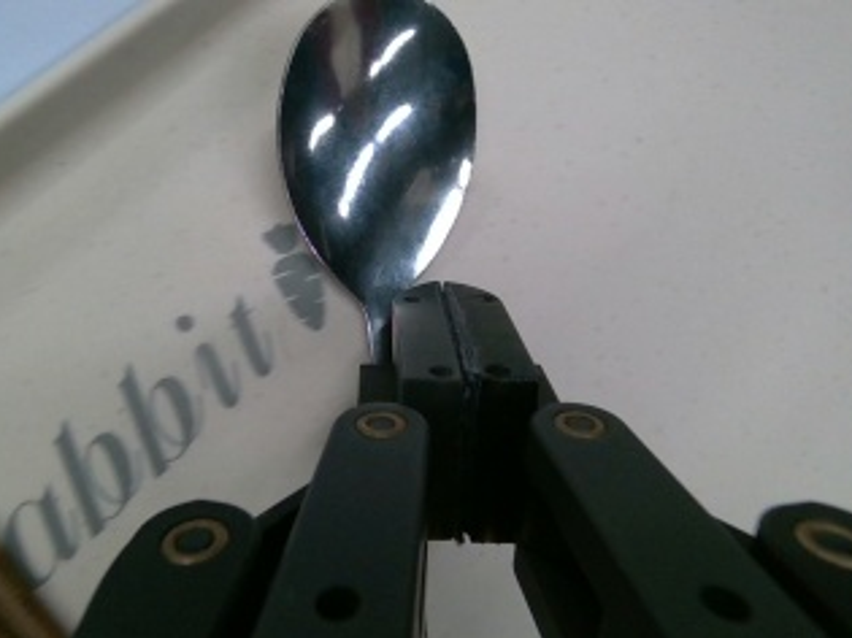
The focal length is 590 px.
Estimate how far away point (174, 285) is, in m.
0.102
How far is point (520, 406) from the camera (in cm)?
7.6
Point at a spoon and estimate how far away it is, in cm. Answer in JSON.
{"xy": [377, 93], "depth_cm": 9.3}
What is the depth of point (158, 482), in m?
0.099
